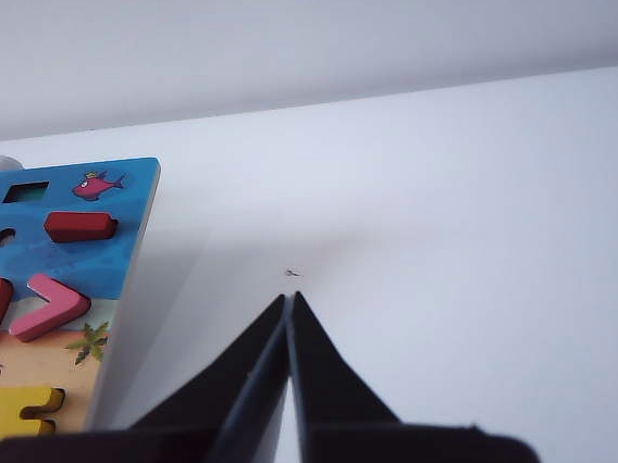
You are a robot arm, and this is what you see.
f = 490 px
Query: What depth would a depth sensor at the camera report for point (x=238, y=9) in inches?
Result: 20.0
Query: Work out how far point (x=408, y=64) is from the camera's viewpoint. [inches]
Result: 21.0
Query: Point (x=546, y=446) is how far from the camera in inches?
Result: 7.5
Query: From the camera's point of view, is point (x=586, y=198) more than 7 inches away? True or false?
Result: True.
Query: Quick one: how much further out is point (x=49, y=147) than point (x=373, y=323) in inches?
Result: 12.1
Query: From where this photo was taken, how far away is point (x=592, y=37) in inches?
Result: 19.6
